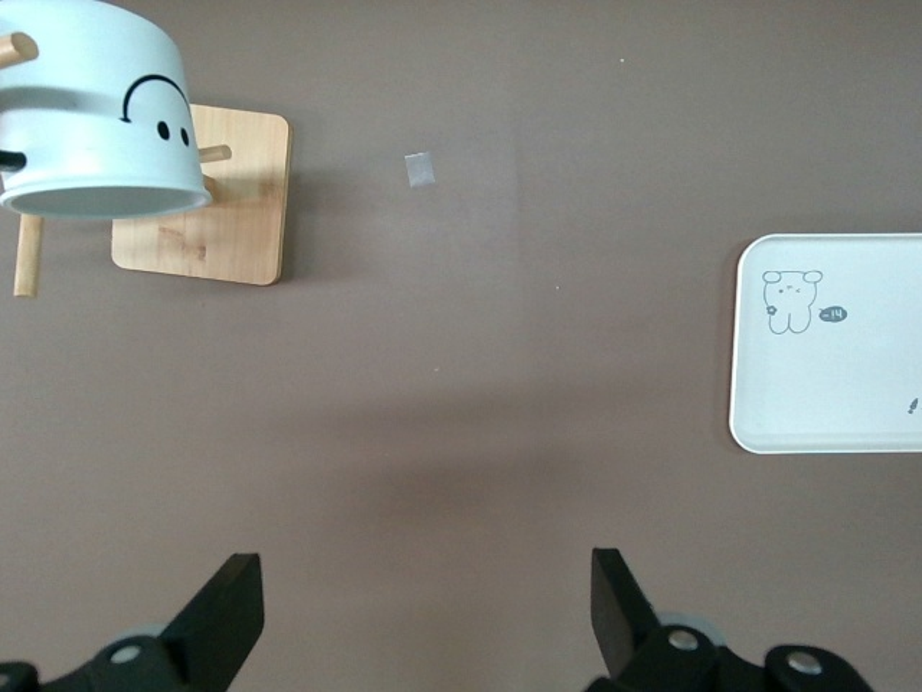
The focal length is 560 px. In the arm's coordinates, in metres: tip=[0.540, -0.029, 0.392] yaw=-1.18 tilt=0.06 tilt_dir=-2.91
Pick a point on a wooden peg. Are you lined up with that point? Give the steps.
Wooden peg: at (30, 224)
Spot straight below the gripper: (459, 355)
Gap right in the image: about -0.232 m
Gap up in the image: about 0.115 m
Image right, in the arm's axes = (cos(yaw), sin(yaw)) = (cos(-1.18), sin(-1.18)) = (0.381, -0.925)
Image up, in the arm's axes = (-sin(yaw), cos(yaw)) = (0.925, 0.381)
Move = gap right * image right + gap up * image up = -0.232 * (0.381, -0.925) + 0.115 * (0.925, 0.381) = (0.018, 0.258) m
Goal = tip + move = (0.540, -0.029) + (0.018, 0.258) = (0.558, 0.229) m
Length of the move = sqrt(0.018^2 + 0.258^2) = 0.259 m
Lined up (within 0.02 m)? 0.259 >= 0.02, so no
